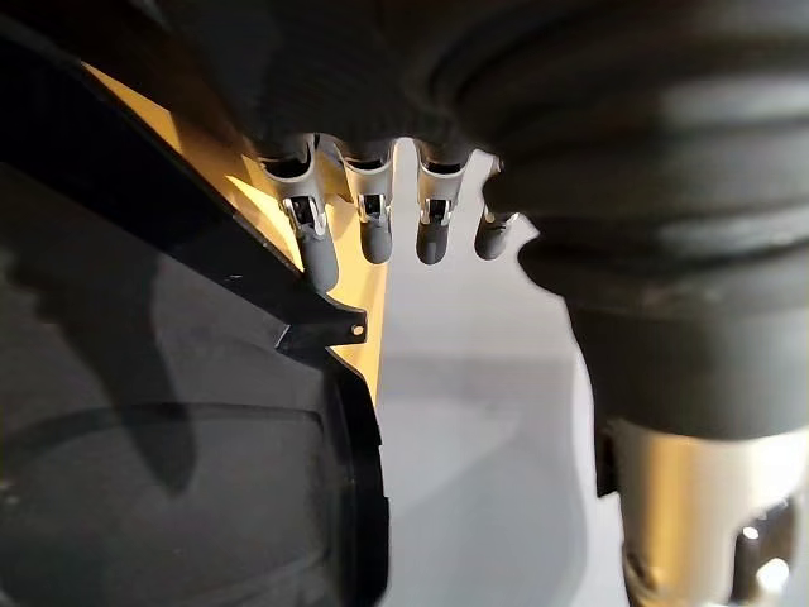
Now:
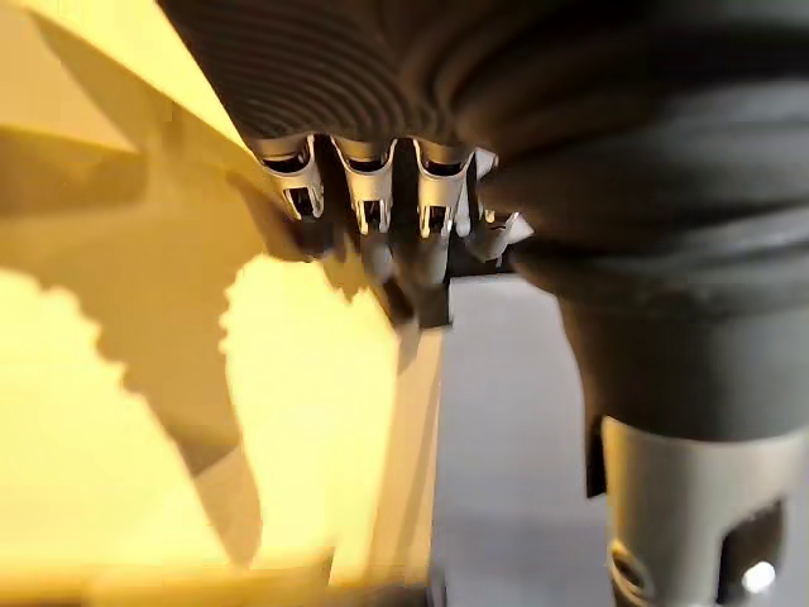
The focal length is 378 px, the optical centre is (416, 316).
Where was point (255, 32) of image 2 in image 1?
on the gripper
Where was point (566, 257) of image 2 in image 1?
on the gripper
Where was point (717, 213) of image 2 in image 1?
on the gripper
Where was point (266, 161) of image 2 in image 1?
on the gripper
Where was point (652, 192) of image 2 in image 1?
on the gripper
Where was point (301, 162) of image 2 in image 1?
on the gripper
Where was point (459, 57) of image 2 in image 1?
on the gripper
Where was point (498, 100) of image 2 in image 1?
on the gripper
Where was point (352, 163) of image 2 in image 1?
on the gripper
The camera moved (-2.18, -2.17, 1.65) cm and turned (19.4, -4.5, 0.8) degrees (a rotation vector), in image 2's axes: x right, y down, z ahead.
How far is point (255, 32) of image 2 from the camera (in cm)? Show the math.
In image 1: it moves with the camera, so can't triangulate
Depth by eye ≈ 6.0 cm
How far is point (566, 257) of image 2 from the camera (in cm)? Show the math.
In image 1: it moves with the camera, so can't triangulate
Depth by eye ≈ 5.6 cm
